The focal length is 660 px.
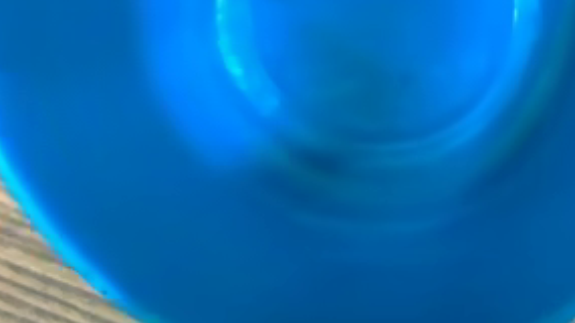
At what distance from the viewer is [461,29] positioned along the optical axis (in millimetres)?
102

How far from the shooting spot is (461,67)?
102mm

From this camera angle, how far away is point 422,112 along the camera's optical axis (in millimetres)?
103

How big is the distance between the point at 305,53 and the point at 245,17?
0.011m

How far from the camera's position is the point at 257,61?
107 mm

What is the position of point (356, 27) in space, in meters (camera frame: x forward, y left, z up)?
(0.104, -0.011, 0.021)

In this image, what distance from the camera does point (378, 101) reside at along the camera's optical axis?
104mm

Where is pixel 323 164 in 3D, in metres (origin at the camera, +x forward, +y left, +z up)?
(0.106, -0.006, 0.000)

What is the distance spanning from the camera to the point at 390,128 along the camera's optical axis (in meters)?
0.104

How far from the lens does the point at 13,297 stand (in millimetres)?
146

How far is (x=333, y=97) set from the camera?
10.6 cm

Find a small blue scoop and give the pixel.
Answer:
(337,45)
